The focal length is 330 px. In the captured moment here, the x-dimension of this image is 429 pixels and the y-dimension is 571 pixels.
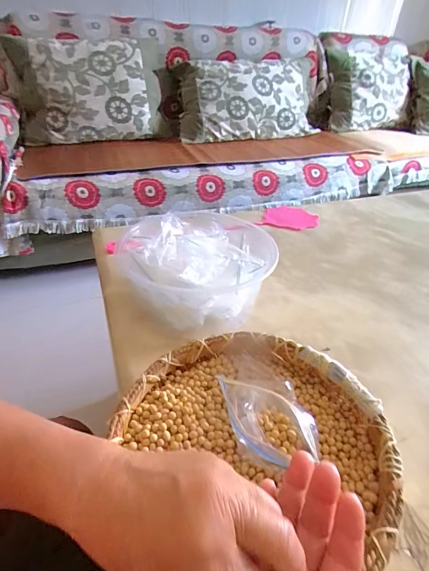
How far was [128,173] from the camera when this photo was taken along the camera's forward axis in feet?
4.140

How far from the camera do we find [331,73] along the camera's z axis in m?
1.788

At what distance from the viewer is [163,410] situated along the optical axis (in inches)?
12.63

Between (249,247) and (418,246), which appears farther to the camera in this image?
(418,246)

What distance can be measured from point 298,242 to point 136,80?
4.148 ft

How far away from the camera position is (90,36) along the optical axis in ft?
4.797

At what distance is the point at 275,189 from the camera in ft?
4.596

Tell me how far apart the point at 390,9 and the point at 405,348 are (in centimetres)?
246.8

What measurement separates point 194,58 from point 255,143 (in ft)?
1.529

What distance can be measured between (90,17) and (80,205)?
27.84 inches

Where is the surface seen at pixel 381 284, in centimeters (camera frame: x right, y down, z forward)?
(28.3, -0.1, 56.7)

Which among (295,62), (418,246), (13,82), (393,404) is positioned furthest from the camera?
(295,62)

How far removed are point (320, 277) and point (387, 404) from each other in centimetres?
25.1

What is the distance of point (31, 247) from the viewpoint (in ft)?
4.104

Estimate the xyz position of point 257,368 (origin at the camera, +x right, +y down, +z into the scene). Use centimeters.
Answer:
(4.9, 9.4, 37.6)

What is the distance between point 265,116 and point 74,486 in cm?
174.4

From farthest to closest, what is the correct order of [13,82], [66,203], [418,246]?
[13,82] > [66,203] > [418,246]

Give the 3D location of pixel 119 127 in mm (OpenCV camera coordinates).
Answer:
(-433, -722, 1542)

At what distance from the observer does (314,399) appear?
0.345m

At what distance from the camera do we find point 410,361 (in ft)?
1.469

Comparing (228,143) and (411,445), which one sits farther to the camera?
(228,143)

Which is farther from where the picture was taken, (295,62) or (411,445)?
(295,62)

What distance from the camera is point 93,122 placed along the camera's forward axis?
149.4 cm
